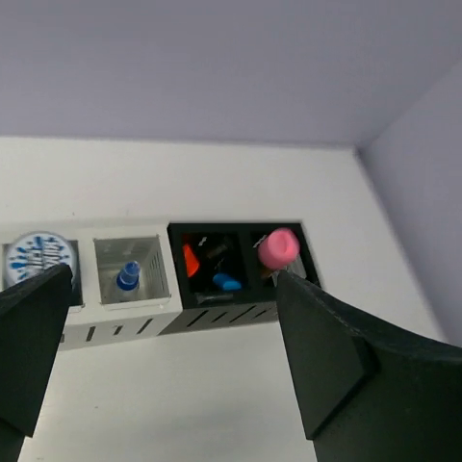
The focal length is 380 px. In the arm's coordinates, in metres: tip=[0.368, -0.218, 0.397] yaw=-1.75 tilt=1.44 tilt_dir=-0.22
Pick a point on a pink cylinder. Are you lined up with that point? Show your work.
Pink cylinder: pixel (279, 249)
Spot straight below the gripper: (81, 403)
Error right in the image: about 0.194 m
Error up in the image: about 0.161 m
Image right, in the arm's axes = (cos(yaw), sin(yaw)) = (cos(-1.75), sin(-1.75)) = (-0.178, -0.984)
Image up, in the arm's axes = (-sin(yaw), cos(yaw)) = (0.984, -0.178)
Move = error right * image right + error up * image up = 0.194 * (-0.178, -0.984) + 0.161 * (0.984, -0.178) = (0.124, -0.220) m
Target = tip + move = (0.368, -0.218) + (0.124, -0.220) = (0.492, -0.438) m
Length of the move = sqrt(0.124^2 + (-0.220)^2) = 0.253 m
Lined up (within 0.02 m)? 0.253 >= 0.02, so no
